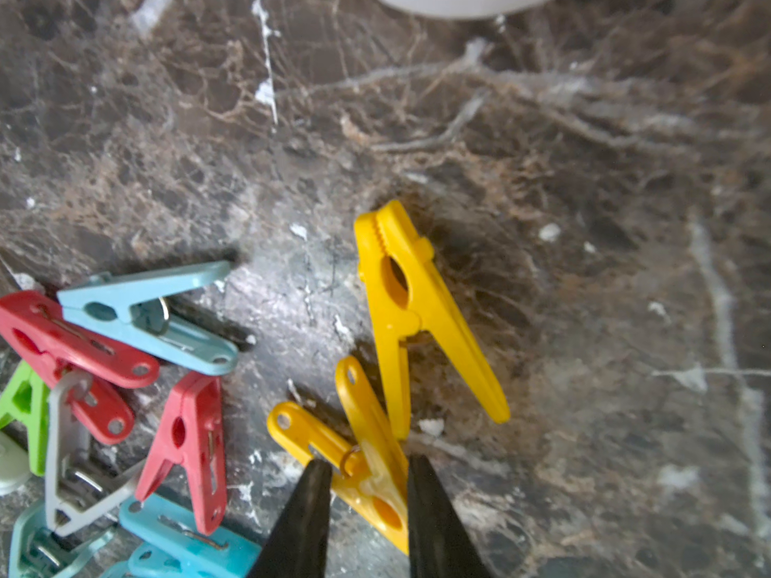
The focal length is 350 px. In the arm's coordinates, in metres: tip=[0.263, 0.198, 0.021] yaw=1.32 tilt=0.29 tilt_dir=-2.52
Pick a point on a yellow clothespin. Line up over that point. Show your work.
Yellow clothespin: at (371, 487)
Where the gripper would land: (369, 477)
Gap right in the picture ≈ 0.001 m
Gap up in the picture ≈ -0.003 m
Picture right, in the arm's axes = (cos(yaw), sin(yaw)) = (cos(1.32), sin(1.32)) = (0.248, 0.969)
Picture up, in the arm's axes = (-sin(yaw), cos(yaw)) = (-0.969, 0.248)
Move = gap right * picture right + gap up * picture up = 0.001 * (0.248, 0.969) + (-0.003) * (-0.969, 0.248) = (0.003, 0.000) m
New position = tip + move = (0.263, 0.198) + (0.003, 0.000) = (0.266, 0.198) m
Length of the move = sqrt(0.003^2 + 0.000^2) = 0.003 m
Lined up before moving (within 0.02 m)? 0.003 < 0.02, so yes
